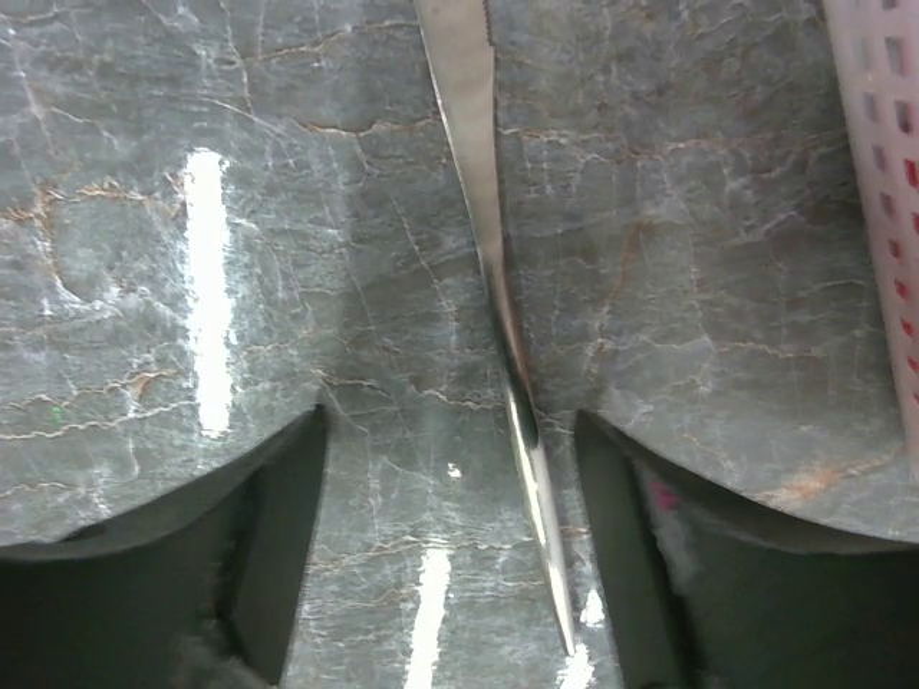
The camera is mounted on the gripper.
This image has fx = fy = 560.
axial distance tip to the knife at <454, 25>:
4.8 centimetres
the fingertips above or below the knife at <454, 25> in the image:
below
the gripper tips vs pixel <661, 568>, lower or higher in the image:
higher
